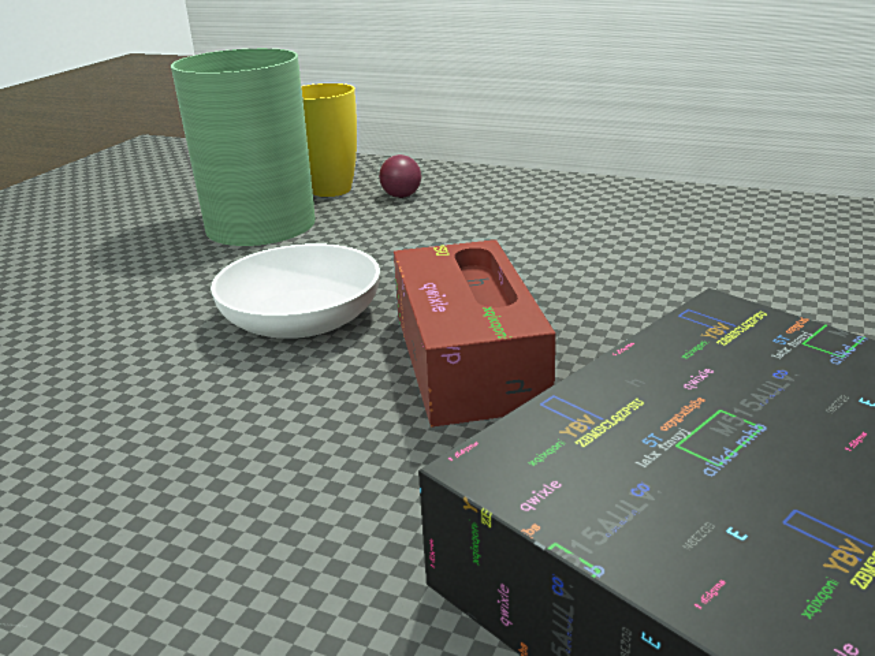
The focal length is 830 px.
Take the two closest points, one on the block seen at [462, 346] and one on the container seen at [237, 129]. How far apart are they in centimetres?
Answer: 18 cm.
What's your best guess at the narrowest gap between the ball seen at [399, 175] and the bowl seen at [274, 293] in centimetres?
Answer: 17 cm.
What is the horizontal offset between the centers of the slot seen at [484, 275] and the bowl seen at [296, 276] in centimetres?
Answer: 14 cm.
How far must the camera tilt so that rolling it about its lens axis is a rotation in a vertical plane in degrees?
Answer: 28 deg.
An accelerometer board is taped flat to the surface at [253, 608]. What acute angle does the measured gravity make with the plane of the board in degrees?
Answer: 90 deg.
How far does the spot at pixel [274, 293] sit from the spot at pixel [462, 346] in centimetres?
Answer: 22 cm.
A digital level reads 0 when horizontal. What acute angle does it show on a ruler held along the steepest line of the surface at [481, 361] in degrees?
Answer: 90 deg.
